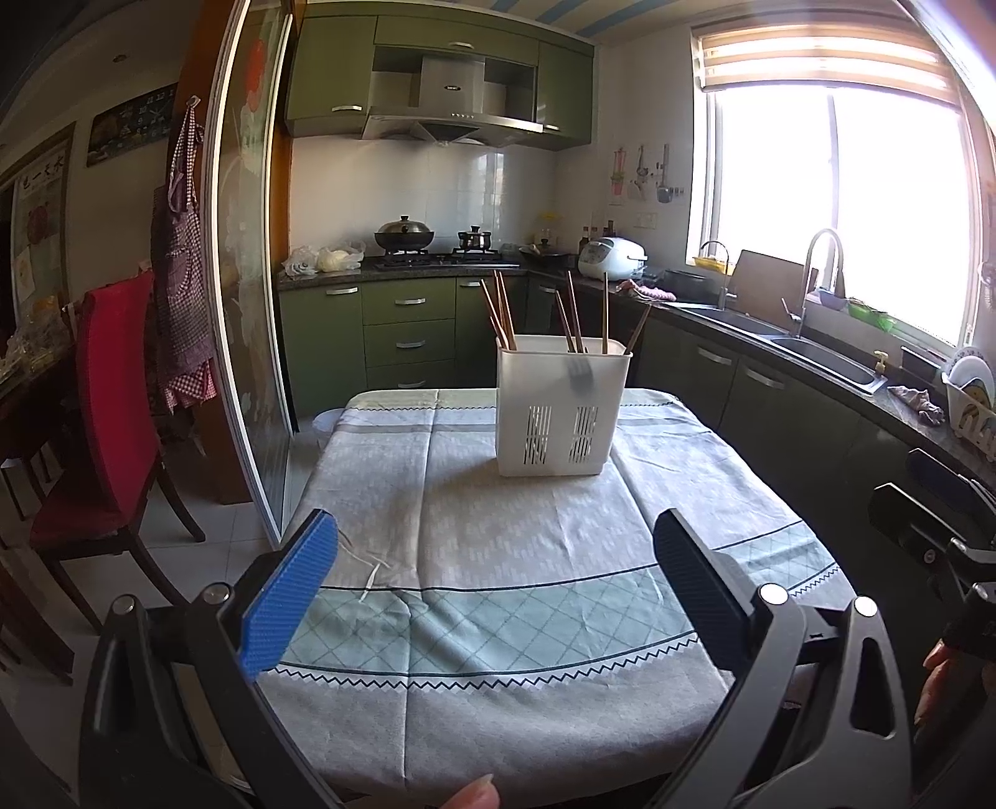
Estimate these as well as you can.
width of the white slotted utensil holder at (560,408) in centimeters?
13.9
what is distance between the white slotted utensil holder at (560,408) and the table at (498,548)
Answer in centimeters.
16.1
Given the white slotted utensil holder at (560,408) and the stove at (435,260), return the one farther from the camera.
stove
